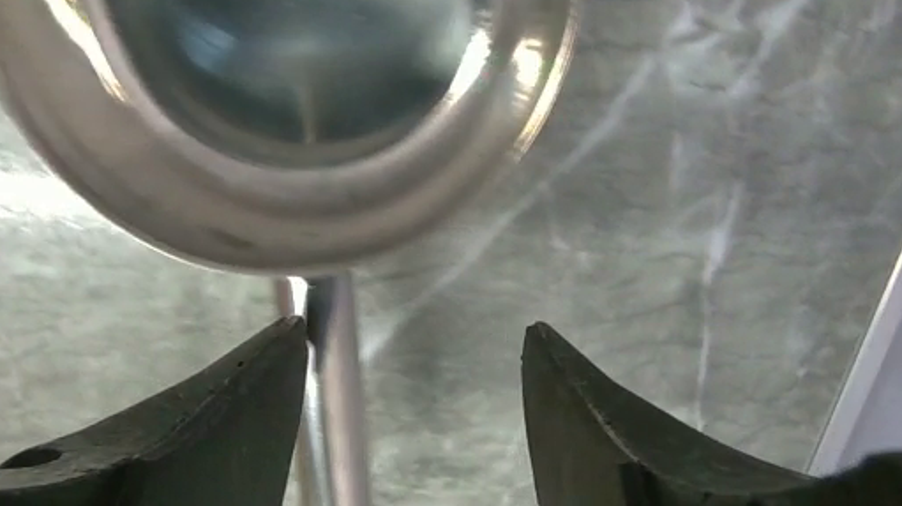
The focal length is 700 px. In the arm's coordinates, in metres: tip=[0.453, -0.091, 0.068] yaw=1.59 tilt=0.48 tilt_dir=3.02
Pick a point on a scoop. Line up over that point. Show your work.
Scoop: at (278, 44)
Spot straight below the gripper: (406, 244)
Offset right in the image ≈ -0.030 m
Offset up in the image ≈ 0.057 m
Image right, in the arm's axes = (cos(yaw), sin(yaw)) = (cos(1.59), sin(1.59)) = (-0.019, 1.000)
Image up, in the arm's axes = (-sin(yaw), cos(yaw)) = (-1.000, -0.019)
Move = offset right * image right + offset up * image up = -0.030 * (-0.019, 1.000) + 0.057 * (-1.000, -0.019) = (-0.056, -0.031) m
New position = tip + move = (0.453, -0.091) + (-0.056, -0.031) = (0.397, -0.122) m
Distance to move = sqrt((-0.056)^2 + (-0.031)^2) = 0.064 m
Lined up before the move (within 0.02 m)? 0.064 >= 0.02, so no
